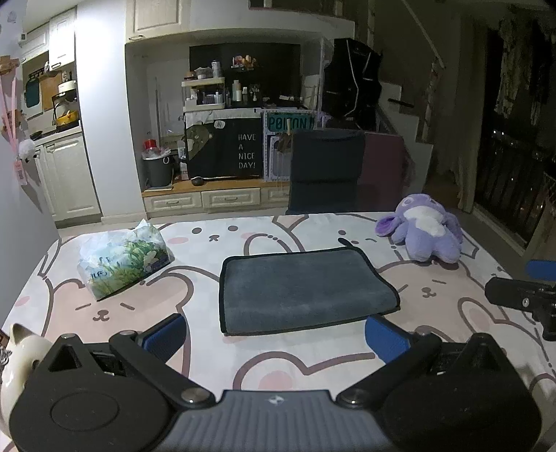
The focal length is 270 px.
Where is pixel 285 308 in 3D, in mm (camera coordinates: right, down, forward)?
(12, 127, 408)

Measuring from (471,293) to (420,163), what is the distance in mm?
2201

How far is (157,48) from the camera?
1.81 m

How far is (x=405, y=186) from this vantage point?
2417mm

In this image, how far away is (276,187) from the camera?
87.48 inches

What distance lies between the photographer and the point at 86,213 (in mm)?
2040

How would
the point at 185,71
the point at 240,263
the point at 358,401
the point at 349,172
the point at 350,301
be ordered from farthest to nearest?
1. the point at 185,71
2. the point at 349,172
3. the point at 240,263
4. the point at 350,301
5. the point at 358,401

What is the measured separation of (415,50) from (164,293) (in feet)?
8.33

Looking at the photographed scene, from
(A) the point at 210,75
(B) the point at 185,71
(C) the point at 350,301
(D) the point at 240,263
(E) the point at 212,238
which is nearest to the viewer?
(C) the point at 350,301

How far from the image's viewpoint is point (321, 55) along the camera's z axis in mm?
1735

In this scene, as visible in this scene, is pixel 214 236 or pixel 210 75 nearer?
pixel 214 236

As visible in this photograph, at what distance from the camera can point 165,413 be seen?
0.05 m

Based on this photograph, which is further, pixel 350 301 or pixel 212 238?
pixel 212 238

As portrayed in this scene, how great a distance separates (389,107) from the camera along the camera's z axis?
6.499 ft

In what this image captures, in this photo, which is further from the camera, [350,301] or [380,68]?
[380,68]

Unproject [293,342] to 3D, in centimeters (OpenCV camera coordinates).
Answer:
(2.3, 17.2, 37.8)

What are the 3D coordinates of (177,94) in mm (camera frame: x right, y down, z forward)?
(-878, -1191, 2108)

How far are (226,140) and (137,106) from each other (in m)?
0.81

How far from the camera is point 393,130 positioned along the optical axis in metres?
2.10

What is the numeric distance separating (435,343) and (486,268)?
653mm

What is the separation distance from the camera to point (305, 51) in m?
2.02

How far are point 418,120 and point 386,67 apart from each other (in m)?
0.56

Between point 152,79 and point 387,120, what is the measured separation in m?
2.06
